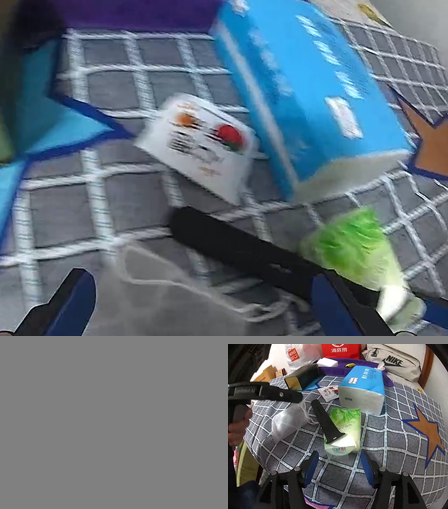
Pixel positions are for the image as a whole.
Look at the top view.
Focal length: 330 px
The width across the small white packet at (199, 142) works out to 70 millimeters.
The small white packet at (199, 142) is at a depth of 200 millimeters.
